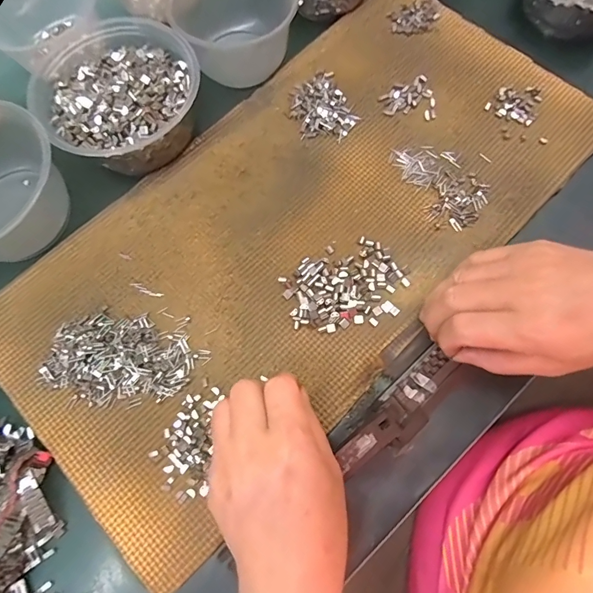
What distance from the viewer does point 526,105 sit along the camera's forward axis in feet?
1.138

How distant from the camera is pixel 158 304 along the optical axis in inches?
12.42

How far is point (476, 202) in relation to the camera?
1.064 ft

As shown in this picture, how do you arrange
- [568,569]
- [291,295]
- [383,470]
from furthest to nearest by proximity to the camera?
[291,295] > [383,470] > [568,569]

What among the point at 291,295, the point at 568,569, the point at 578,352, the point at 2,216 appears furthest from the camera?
the point at 2,216

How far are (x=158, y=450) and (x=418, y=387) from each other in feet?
0.626

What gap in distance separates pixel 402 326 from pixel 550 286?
106 mm

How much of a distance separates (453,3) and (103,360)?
51.3 cm

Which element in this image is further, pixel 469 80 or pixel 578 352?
pixel 469 80

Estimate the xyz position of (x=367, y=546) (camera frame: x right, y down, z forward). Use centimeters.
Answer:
(4.7, 16.6, 25.6)

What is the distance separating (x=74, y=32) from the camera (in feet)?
1.288

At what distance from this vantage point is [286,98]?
1.200 ft

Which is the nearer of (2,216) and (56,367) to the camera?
(56,367)

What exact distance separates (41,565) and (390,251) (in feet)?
1.117

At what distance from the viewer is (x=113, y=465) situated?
0.281 meters

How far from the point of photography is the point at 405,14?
0.382 metres

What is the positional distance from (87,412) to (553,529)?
0.314 m

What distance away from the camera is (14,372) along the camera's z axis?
30.2 centimetres

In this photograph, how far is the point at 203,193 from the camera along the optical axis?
347 millimetres

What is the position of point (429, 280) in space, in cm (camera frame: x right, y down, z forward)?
(10.6, -1.3, 31.2)

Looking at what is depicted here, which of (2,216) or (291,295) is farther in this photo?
(2,216)

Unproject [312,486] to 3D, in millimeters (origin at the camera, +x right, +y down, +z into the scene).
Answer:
(9, 101, 205)

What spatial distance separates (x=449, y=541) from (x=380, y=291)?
0.716 ft
